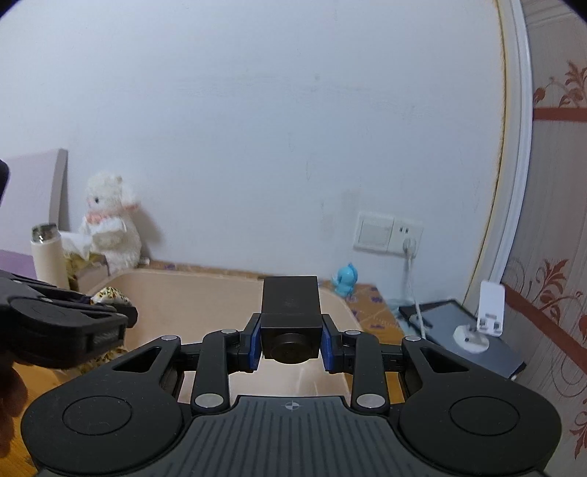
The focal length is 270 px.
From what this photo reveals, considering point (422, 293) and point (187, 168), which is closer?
point (187, 168)

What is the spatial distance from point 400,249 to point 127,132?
72.4 centimetres

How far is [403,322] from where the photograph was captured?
0.604 metres

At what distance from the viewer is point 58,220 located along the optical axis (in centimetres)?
53.9

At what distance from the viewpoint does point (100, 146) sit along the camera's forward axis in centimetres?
52.5

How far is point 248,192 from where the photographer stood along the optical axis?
58.9 cm

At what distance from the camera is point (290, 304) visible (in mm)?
134

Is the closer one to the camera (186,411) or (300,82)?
(186,411)

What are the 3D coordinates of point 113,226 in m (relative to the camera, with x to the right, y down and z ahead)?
(-0.368, -0.065, 0.482)

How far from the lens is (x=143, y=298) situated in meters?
0.333

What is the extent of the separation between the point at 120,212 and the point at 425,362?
0.609m

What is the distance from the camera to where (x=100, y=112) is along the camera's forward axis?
0.492 meters

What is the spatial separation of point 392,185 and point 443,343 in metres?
0.373

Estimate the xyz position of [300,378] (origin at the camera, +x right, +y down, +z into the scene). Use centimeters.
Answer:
(1.3, 16.0, 34.3)

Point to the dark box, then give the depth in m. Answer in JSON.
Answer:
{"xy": [290, 312], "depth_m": 0.131}

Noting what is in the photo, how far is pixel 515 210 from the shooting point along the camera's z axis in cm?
55.8

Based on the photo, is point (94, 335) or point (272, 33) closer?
point (94, 335)
